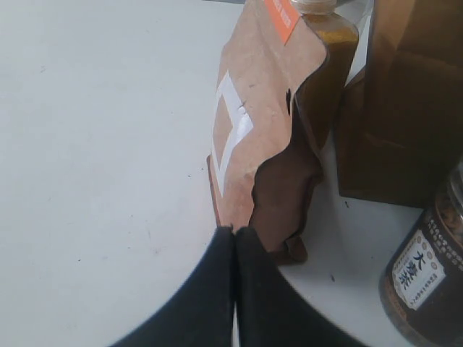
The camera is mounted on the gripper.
Prompt: Starting from the current fingertip position, how should the arm move in the gripper frame to reach the can at pixel [427, 283]? Round it.
Response: right 11 centimeters / down 6 centimeters / forward 6 centimeters

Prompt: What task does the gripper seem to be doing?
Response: Reaching for a brown bag

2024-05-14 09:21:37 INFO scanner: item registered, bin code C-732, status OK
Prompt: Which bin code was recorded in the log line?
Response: C-732

Prompt: Tell me if the tool tip is pointed at the kraft pouch at pixel [260, 123] with no more than 4 centimeters of miss. Reply YES or NO.
Response: YES

Prompt: gripper pushed 20 centimeters where it points... still short of the kraft pouch at pixel [260, 123]? Reply YES or NO.
Response: NO

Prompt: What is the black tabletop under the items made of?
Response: The surface is white, not black; its material is unclear.

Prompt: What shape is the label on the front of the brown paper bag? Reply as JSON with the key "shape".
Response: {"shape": "rectangular"}

